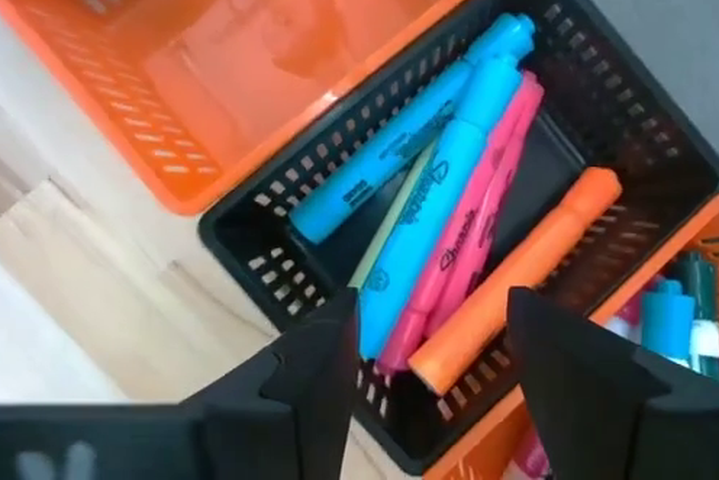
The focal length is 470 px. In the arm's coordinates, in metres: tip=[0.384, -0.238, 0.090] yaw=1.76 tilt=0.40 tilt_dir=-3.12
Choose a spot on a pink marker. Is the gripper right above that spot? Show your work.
Pink marker: pixel (405, 340)
Where the gripper would land: (406, 278)
Offset right in the picture: about 0.000 m
Offset up in the picture: about -0.023 m
Picture right, in the arm's axes = (cos(yaw), sin(yaw)) = (cos(1.76), sin(1.76)) = (-0.188, 0.982)
Picture up, in the arm's axes = (-sin(yaw), cos(yaw)) = (-0.982, -0.188)
Move = offset right * picture right + offset up * picture up = 0.000 * (-0.188, 0.982) + (-0.023) * (-0.982, -0.188) = (0.023, 0.004) m
Target = tip + move = (0.384, -0.238) + (0.023, 0.004) = (0.407, -0.234) m
Length of the move = sqrt(0.023^2 + 0.004^2) = 0.023 m
Lined up (within 0.02 m)? 0.023 >= 0.02, so no
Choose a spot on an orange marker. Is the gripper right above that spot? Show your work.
Orange marker: pixel (452, 347)
Where the gripper would land: (406, 278)
Offset right in the picture: about 0.017 m
Offset up in the picture: about -0.026 m
Picture right, in the arm's axes = (cos(yaw), sin(yaw)) = (cos(1.76), sin(1.76)) = (-0.188, 0.982)
Picture up, in the arm's axes = (-sin(yaw), cos(yaw)) = (-0.982, -0.188)
Move = offset right * picture right + offset up * picture up = 0.017 * (-0.188, 0.982) + (-0.026) * (-0.982, -0.188) = (0.022, 0.022) m
Target = tip + move = (0.384, -0.238) + (0.022, 0.022) = (0.406, -0.216) m
Length of the move = sqrt(0.022^2 + 0.022^2) = 0.031 m
Lined up (within 0.02 m)? 0.031 >= 0.02, so no
